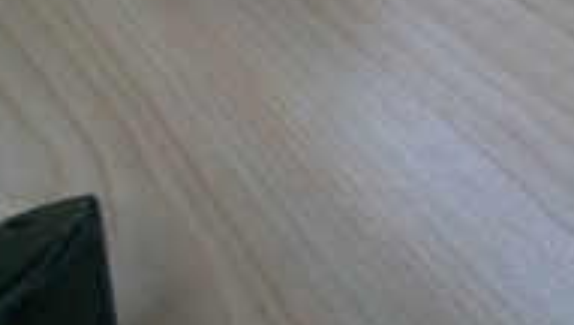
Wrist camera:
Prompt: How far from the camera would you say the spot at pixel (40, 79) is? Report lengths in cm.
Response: Roughly 12.2cm

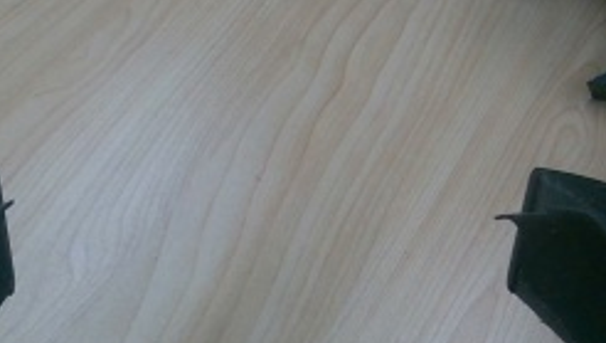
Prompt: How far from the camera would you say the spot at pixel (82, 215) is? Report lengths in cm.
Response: Roughly 22.9cm

